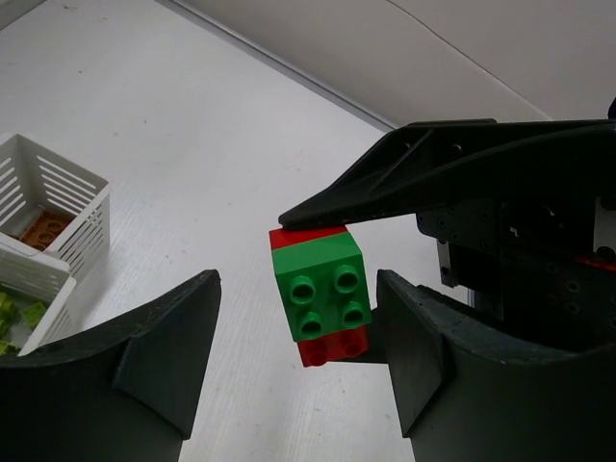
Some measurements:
Query: Scanning the image from right to left, is the green lego at column 33, row 313 passed before the green brick at column 320, row 273?
Result: No.
Query: If the green brick at column 320, row 273 is tapped gently on its left side as the camera sees it, so it shifts a bit, are the green lego at column 33, row 313 and the green brick at column 320, row 273 closer together or further apart afterwards?
Result: Further apart.
Query: Suppose a sound pulse were emitted from the camera. Which would it hit later, the green brick at column 320, row 273 or the green lego at column 33, row 313?
Result: The green lego.
